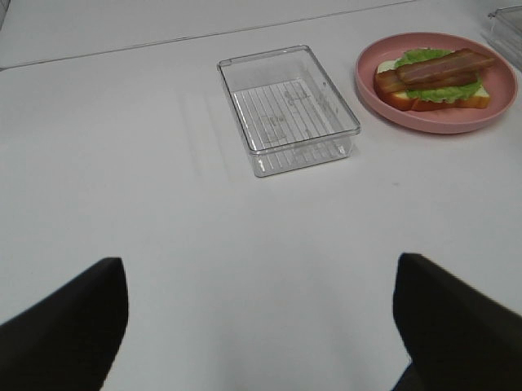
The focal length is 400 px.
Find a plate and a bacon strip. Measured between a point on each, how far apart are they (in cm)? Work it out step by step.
Plate: at (499, 81), depth ≈ 55.6 cm
Bacon strip: at (465, 60), depth ≈ 54.5 cm
Gap in the image plane ≈ 5.8 cm
Depth gap = 55.6 − 54.5 = 1.1 cm
Distance = √(gap in the image plane² + depth gap²) = √(5.8² + 1.1²) = 5.9 cm
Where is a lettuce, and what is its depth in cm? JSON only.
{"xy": [449, 94], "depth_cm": 52.7}
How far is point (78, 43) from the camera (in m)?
0.69
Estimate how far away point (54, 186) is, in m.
0.48
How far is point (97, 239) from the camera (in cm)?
42.6
